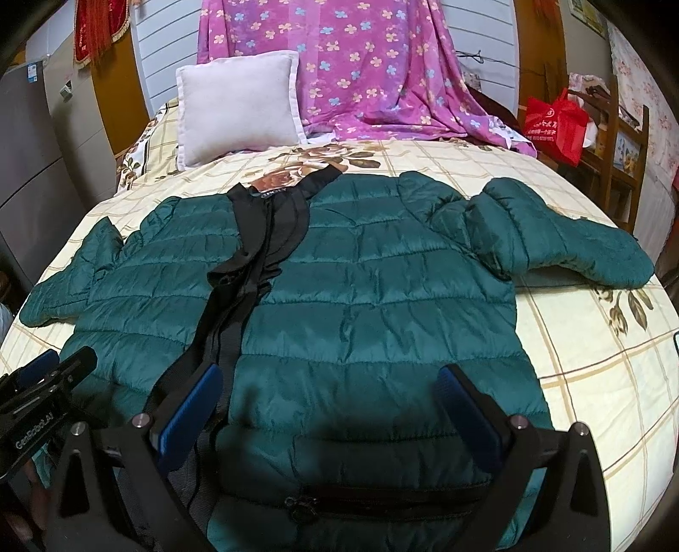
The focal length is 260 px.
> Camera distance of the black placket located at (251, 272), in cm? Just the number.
21
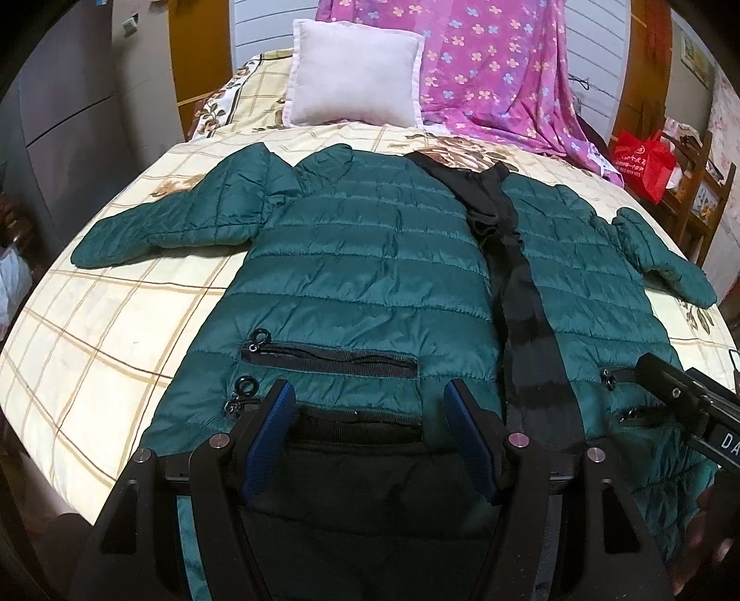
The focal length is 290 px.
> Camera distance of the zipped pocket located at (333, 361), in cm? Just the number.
17
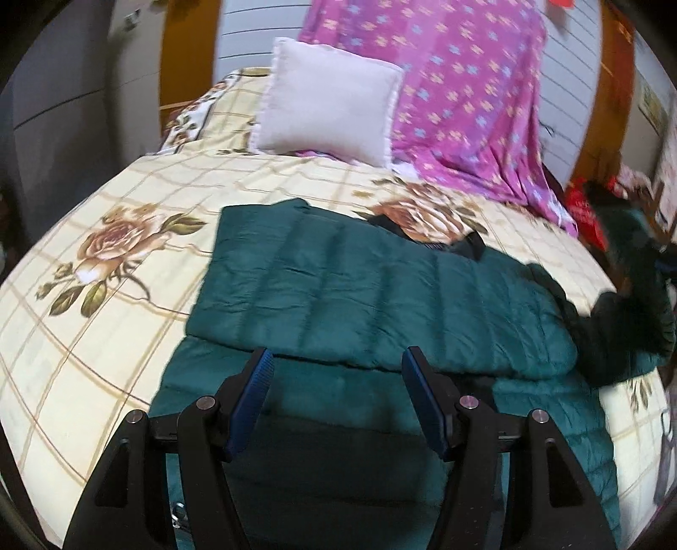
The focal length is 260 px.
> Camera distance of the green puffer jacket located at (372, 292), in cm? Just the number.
21
